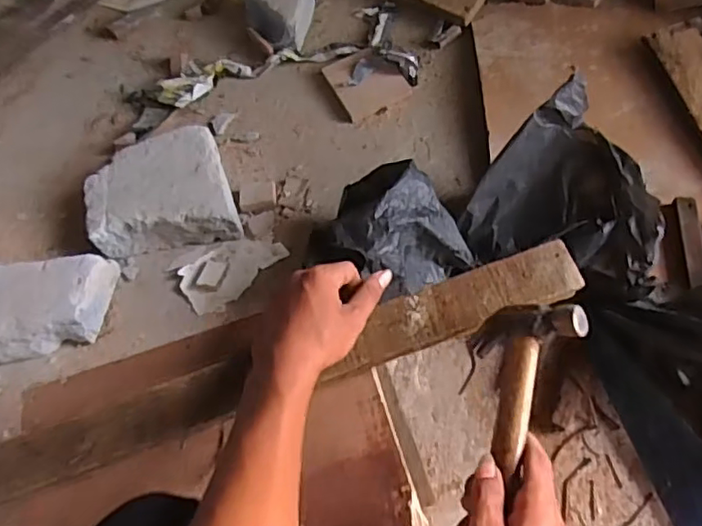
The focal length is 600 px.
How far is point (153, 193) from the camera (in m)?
0.86
